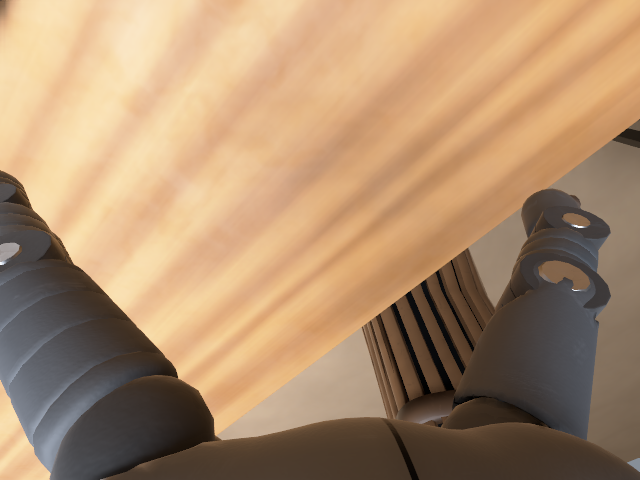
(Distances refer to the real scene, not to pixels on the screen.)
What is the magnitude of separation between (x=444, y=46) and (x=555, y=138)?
0.409 ft

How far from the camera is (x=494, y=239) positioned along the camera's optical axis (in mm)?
1239

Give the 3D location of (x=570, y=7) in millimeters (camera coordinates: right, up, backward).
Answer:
(167, 155, -208)

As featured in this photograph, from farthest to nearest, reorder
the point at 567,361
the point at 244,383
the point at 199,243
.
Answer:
the point at 244,383 → the point at 199,243 → the point at 567,361

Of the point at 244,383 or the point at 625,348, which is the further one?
the point at 625,348

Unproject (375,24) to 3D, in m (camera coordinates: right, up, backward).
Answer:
(0.036, 0.140, -0.204)

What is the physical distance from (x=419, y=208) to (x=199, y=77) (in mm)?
200

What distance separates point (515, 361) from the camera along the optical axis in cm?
6.6

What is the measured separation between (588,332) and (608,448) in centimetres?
347.4

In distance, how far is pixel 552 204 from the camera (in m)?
0.12

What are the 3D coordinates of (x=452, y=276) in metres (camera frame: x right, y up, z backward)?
(0.275, -0.076, -0.650)

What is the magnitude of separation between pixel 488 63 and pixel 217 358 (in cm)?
37.9

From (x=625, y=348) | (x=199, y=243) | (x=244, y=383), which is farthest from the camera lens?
(x=625, y=348)

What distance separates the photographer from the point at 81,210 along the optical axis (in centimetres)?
25.3

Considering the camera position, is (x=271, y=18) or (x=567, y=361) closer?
(x=567, y=361)

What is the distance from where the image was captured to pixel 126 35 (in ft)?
0.64

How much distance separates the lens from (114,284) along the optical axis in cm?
29.4

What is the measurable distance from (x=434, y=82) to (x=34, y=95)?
27.4cm

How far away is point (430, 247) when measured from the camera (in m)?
0.30

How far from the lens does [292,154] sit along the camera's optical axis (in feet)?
0.80

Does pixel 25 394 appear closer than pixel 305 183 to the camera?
Yes

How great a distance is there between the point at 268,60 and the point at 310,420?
198.3cm

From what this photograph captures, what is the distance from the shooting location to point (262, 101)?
0.22 meters
